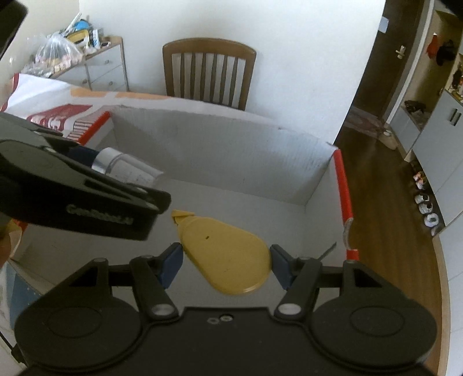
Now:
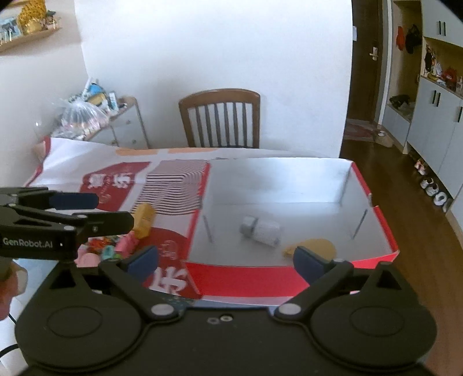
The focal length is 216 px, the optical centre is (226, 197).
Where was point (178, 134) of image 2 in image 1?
[160, 81]
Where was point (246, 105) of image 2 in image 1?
[239, 61]
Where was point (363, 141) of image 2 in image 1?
[365, 135]
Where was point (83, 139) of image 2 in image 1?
[50, 76]
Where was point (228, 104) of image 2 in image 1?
[218, 56]
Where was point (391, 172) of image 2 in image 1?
[387, 175]
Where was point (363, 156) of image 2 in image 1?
[362, 149]
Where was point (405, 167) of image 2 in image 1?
[403, 174]
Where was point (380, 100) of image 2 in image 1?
[395, 99]
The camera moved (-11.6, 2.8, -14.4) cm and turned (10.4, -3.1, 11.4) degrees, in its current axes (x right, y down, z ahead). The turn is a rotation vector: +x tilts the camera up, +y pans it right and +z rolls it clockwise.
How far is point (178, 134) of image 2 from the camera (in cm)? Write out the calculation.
Match in image 1: (160, 81)
Lens distortion: too large to triangulate
Depth by eye: about 134.1 cm
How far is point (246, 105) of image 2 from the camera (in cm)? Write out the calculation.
Match in image 1: (239, 61)
Lens distortion: too large to triangulate
Depth by eye: about 114.1 cm
